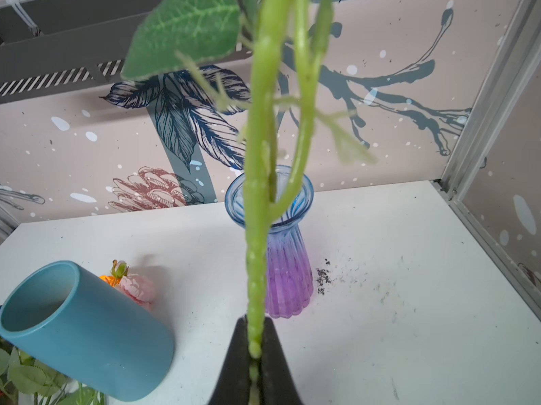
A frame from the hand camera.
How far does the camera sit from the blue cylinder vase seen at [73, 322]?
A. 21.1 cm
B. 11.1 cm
A
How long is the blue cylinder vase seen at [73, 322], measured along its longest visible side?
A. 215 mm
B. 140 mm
A
